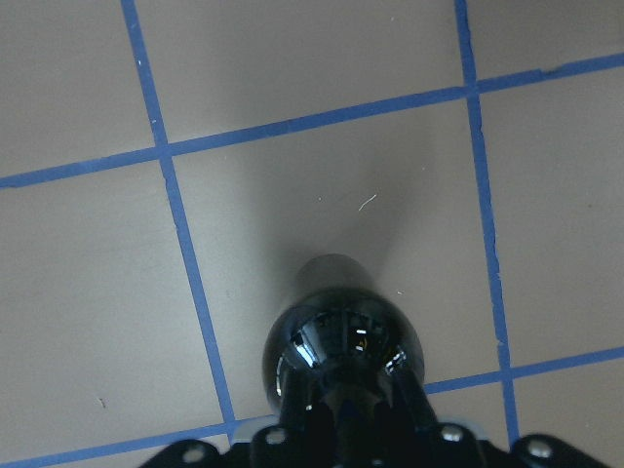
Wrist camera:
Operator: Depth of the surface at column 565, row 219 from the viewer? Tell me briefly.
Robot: Around 0.365 m.
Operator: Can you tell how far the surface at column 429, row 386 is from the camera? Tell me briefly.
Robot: About 0.388 m from the camera.
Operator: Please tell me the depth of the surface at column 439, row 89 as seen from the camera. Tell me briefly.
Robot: About 0.345 m.
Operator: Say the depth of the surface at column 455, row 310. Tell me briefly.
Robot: Maybe 0.377 m.
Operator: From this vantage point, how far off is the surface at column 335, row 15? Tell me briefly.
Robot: Around 0.335 m.
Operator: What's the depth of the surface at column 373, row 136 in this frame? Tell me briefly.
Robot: Somewhere near 0.351 m.
